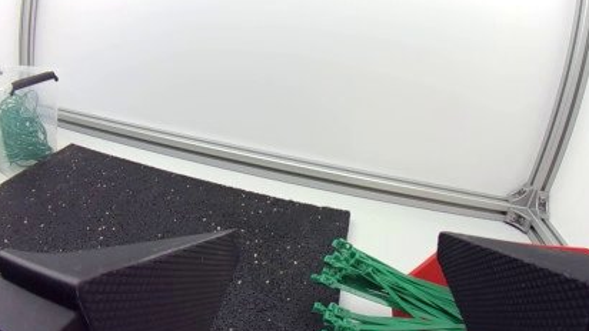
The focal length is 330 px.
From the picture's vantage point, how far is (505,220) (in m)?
0.54

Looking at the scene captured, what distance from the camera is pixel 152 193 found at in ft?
1.58

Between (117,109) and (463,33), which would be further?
(117,109)

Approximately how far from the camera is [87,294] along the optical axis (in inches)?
1.69

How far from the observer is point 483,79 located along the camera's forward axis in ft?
1.63

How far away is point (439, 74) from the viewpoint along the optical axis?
1.688ft

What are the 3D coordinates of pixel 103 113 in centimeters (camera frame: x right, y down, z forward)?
(-48.2, -12.3, 70.6)

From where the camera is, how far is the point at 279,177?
60.7cm

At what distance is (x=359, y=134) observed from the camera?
1.940 feet

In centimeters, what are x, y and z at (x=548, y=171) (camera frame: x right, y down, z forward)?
(48.1, 1.7, 48.4)

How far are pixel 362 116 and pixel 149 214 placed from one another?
0.40 metres

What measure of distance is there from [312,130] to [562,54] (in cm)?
51.6

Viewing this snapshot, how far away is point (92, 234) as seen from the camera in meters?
0.37

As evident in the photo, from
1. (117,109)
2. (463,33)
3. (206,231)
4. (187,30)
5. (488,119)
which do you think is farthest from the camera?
(117,109)

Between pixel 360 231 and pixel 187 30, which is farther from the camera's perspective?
pixel 187 30

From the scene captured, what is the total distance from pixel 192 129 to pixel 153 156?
10.1 centimetres

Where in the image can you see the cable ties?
(395, 324)

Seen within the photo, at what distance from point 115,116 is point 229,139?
31.7cm
